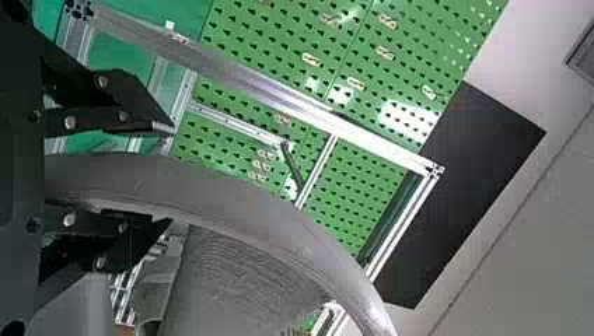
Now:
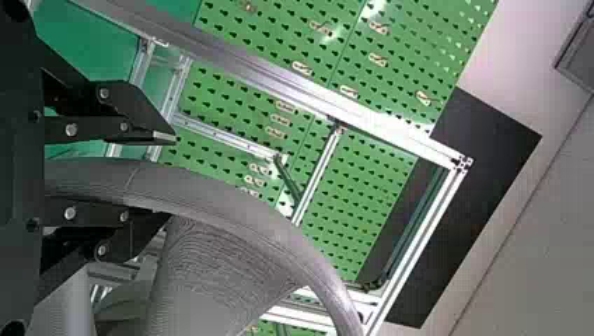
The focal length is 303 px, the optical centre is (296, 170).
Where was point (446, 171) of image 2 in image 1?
[420, 177]
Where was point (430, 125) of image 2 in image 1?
[434, 118]
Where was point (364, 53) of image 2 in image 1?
[373, 46]
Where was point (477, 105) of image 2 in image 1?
[482, 100]
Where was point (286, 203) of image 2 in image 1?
[291, 188]
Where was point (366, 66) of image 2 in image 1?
[373, 59]
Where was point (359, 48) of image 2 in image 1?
[368, 41]
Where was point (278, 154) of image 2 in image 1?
[285, 142]
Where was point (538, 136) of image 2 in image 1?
[543, 131]
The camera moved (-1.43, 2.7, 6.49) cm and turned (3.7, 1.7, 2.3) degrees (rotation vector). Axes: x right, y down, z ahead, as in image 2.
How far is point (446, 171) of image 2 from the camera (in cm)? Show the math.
Same point in image 1: (420, 177)
Lens distortion: small
Without the rotation = (420, 177) rotated by (-3.7, -1.7, -2.3) degrees = (411, 192)
Shift in x = 411 - 446 = -35 px
Pixels from centre = 411 - 296 = 115 px
Depth = (focal length * move right - pixels from centre * move ahead) / shift = (303 * (-1.43) - 115 * 6.49) / (-35) = (-433.29 - 746.35) / (-35) = -1179.64 / (-35) = 33.7 cm
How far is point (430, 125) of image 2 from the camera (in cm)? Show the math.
Same point in image 1: (434, 118)
Lens distortion: small
Without the rotation = (434, 118) rotated by (-3.7, -1.7, -2.3) degrees = (420, 133)
Shift in x = 420 - 430 = -10 px
Pixels from centre = 420 - 296 = 124 px
Depth = (focal length * move right - pixels from centre * move ahead) / shift = (303 * (-1.43) - 124 * 6.49) / (-10) = (-433.29 - 804.76) / (-10) = -1238.05 / (-10) = 123.8 cm
